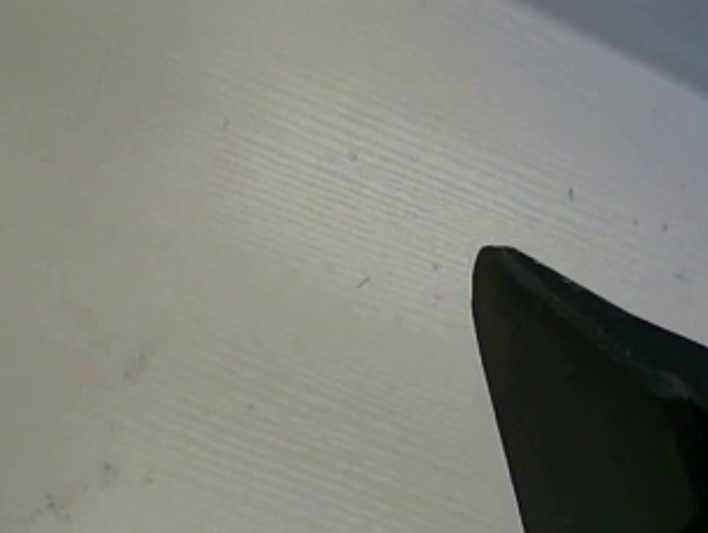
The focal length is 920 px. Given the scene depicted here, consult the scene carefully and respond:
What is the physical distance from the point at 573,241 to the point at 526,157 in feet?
0.12

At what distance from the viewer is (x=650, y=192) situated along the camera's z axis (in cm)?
36.8

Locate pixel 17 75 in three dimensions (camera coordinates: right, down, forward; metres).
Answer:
(-0.109, -0.062, 0.283)

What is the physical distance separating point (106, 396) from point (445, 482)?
123mm

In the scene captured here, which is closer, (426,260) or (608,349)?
(608,349)

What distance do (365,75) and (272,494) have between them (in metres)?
0.15

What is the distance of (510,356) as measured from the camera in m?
0.14

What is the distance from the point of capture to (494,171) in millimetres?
344

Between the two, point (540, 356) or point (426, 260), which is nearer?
point (540, 356)

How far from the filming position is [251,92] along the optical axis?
311mm

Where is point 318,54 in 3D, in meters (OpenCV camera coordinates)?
(-0.013, -0.075, 0.320)

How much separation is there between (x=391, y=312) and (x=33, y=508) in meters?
0.14

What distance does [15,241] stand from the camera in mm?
283

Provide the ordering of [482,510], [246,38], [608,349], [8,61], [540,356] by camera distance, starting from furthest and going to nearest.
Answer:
[482,510] > [246,38] > [8,61] > [540,356] > [608,349]

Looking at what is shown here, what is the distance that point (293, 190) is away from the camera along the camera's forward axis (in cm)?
31.6

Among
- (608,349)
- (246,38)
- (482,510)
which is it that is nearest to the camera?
(608,349)

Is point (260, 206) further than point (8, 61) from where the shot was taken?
Yes

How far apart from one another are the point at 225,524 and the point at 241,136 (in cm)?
12.9

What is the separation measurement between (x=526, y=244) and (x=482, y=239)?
1.8cm

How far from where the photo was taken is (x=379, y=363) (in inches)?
12.86

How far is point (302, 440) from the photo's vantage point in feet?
1.04

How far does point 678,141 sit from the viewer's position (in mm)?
373

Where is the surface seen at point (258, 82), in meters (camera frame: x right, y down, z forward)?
(-0.033, -0.064, 0.312)
